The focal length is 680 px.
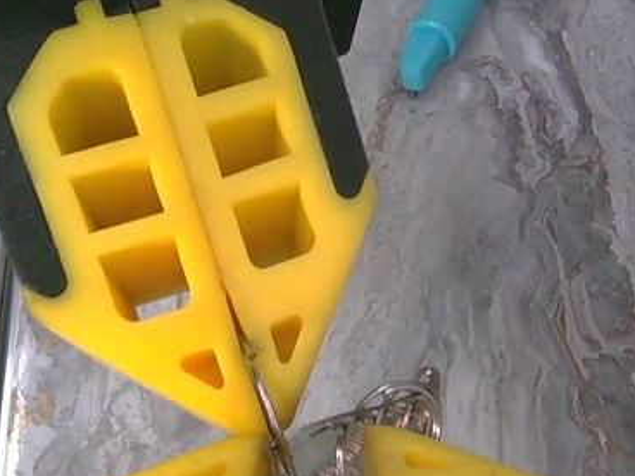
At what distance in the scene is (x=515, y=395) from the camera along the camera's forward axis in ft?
1.030

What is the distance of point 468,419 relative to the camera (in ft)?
1.004

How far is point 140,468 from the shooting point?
28.2 centimetres

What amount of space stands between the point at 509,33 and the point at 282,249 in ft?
1.271

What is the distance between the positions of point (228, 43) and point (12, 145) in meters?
0.033

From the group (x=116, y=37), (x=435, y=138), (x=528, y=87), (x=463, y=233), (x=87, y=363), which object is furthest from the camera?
(x=528, y=87)

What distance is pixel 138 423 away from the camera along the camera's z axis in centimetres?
29.1

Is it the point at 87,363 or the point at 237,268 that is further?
the point at 87,363

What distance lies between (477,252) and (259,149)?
0.880 feet

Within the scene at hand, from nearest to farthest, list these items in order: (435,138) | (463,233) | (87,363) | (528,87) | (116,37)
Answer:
(116,37) < (87,363) < (463,233) < (435,138) < (528,87)

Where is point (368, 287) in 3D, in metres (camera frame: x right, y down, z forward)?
(0.025, 0.024, 0.336)

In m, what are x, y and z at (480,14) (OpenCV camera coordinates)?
(0.111, -0.152, 0.453)

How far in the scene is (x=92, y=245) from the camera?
0.295ft

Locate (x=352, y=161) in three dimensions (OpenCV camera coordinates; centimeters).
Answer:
(0.5, -1.1, 9.8)

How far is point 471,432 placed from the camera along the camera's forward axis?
0.303 meters

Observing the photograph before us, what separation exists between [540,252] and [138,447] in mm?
221

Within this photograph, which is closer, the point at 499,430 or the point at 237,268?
the point at 237,268

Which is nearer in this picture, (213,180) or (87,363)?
(213,180)

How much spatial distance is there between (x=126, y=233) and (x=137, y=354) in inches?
0.64

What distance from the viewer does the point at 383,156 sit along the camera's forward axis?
1.249ft

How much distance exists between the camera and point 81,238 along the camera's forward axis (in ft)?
0.294

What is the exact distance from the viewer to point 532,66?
430mm

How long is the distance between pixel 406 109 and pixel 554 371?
0.563 feet
